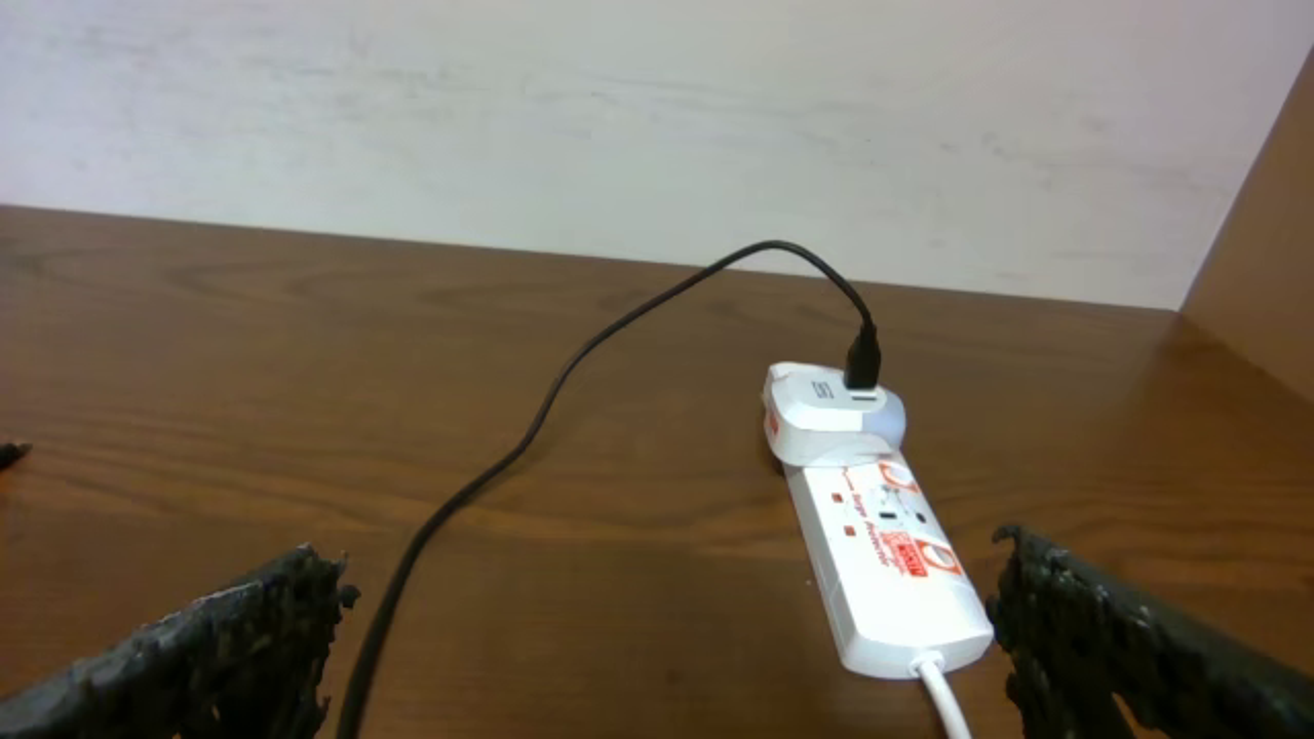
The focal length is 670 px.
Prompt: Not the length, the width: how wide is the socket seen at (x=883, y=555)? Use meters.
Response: It's about 0.066 m across.

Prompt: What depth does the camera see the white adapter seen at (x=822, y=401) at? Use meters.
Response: The white adapter seen at (x=822, y=401) sits about 0.348 m away.

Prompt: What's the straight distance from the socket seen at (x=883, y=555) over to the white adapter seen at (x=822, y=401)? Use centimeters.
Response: Somewhere around 8.4 cm.

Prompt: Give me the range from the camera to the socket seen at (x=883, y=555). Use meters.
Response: That's 0.299 m.

